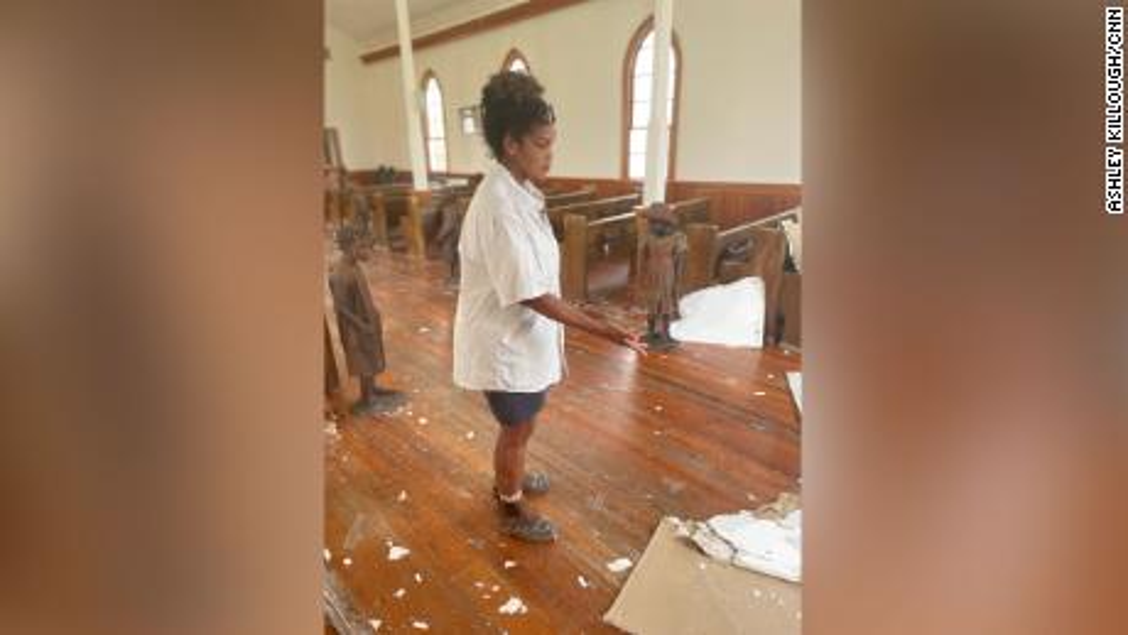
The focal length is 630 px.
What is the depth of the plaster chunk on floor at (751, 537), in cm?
162.9
